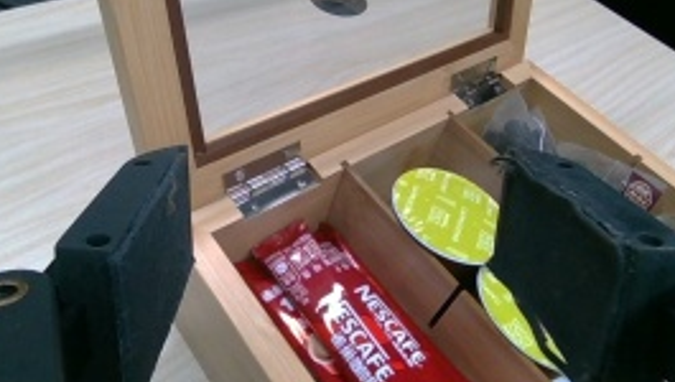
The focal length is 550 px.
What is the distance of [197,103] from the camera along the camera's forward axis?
0.193 m

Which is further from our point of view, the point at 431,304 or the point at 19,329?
the point at 431,304

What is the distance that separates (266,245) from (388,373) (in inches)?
2.81

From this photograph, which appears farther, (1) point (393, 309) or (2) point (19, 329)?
(1) point (393, 309)

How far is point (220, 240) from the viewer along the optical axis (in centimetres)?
21.3

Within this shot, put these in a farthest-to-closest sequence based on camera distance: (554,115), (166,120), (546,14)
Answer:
(546,14), (554,115), (166,120)

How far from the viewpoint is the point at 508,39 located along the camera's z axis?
0.305 m

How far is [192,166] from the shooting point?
0.203 meters

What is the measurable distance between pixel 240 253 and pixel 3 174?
0.153 metres

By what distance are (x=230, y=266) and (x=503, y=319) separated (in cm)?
10.1

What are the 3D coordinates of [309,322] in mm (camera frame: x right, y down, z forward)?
(-11, 51, 218)

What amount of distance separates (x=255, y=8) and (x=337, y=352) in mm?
133

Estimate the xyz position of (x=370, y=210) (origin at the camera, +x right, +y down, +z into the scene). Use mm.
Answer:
(14, 8, 236)

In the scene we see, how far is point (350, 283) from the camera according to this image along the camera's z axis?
23.2cm

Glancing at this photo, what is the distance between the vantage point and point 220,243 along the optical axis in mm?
214

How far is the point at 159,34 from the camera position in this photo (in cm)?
17.2

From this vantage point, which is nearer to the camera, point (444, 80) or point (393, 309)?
point (393, 309)

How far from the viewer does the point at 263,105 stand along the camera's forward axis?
221mm

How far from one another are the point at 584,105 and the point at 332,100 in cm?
14.9

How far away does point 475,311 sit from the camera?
0.210m

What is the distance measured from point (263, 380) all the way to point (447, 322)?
8.0 cm

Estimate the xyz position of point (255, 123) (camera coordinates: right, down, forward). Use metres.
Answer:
(-0.033, -0.027, 0.221)

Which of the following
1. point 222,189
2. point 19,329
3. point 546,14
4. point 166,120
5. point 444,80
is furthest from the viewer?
point 546,14
